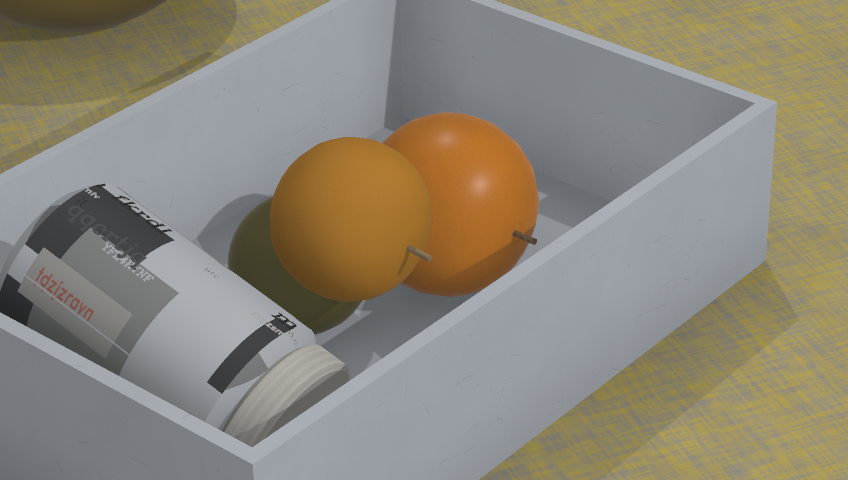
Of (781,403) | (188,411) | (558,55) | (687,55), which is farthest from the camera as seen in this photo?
(687,55)

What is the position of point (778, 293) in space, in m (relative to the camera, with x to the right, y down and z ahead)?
(0.144, 0.022, 0.947)

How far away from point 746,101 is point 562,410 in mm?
151

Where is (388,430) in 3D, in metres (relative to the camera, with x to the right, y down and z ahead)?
(-0.012, 0.065, 0.791)

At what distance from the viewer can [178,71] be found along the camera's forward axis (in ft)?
3.663

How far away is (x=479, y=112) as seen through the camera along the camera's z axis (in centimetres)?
103.5

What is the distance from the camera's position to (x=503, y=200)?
0.904 m

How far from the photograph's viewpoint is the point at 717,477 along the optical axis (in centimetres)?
84.7

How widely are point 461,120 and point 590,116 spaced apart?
93mm

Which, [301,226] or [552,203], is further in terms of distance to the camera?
[552,203]

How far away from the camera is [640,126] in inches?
38.34

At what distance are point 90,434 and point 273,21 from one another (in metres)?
0.406

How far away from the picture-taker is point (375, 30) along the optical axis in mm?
1032

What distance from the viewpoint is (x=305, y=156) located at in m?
0.852

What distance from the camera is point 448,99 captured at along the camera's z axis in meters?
1.045

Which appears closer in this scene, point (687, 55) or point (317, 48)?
point (317, 48)

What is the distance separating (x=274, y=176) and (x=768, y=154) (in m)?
0.217

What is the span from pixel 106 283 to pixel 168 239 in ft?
0.099

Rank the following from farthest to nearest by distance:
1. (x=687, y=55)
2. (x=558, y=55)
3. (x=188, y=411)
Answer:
1. (x=687, y=55)
2. (x=558, y=55)
3. (x=188, y=411)

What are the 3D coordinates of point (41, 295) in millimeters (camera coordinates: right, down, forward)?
(-134, 19, 818)

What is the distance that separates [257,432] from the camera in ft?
2.592

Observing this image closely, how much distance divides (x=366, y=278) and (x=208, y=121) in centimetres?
15.3

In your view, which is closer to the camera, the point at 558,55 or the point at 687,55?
the point at 558,55
